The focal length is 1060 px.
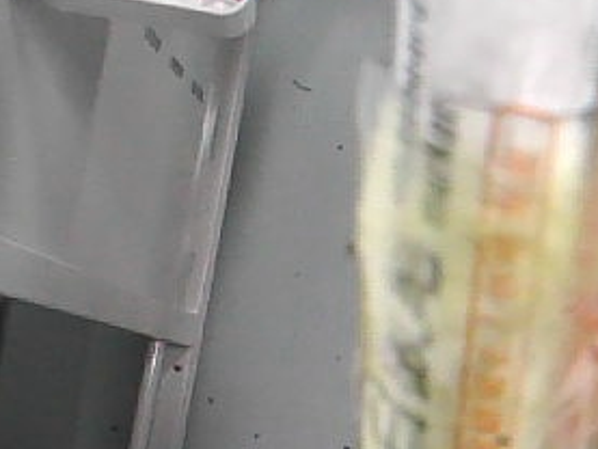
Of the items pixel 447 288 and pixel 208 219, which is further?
pixel 208 219

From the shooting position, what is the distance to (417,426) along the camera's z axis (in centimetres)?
8.0

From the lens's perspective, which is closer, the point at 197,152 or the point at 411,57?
the point at 411,57

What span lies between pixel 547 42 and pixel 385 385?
0.093ft

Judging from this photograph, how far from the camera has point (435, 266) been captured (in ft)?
0.246

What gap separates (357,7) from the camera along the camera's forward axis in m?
1.112

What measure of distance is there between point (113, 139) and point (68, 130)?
52 millimetres

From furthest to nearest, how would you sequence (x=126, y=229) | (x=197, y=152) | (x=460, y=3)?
(x=197, y=152) > (x=126, y=229) > (x=460, y=3)

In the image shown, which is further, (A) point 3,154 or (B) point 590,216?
(A) point 3,154

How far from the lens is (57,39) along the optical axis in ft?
1.448

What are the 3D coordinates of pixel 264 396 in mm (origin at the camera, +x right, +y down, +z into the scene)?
(-33, 167, 1038)

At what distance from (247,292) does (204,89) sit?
1.418 feet

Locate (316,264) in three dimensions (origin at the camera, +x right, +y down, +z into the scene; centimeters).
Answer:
(1.7, 4.0, 105.9)

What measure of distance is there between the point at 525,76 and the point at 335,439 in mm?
976

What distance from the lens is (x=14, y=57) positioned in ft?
1.336

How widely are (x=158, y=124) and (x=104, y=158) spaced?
0.256 ft

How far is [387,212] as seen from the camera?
7.6 centimetres

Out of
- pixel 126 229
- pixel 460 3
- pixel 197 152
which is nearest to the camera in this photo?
pixel 460 3

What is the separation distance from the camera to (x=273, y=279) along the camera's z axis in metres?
1.061

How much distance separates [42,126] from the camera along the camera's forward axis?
43.5 centimetres

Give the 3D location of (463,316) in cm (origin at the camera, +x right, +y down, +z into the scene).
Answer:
(1.2, 0.7, 7.5)

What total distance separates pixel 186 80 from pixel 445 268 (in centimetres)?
55.6

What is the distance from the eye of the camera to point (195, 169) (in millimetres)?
655
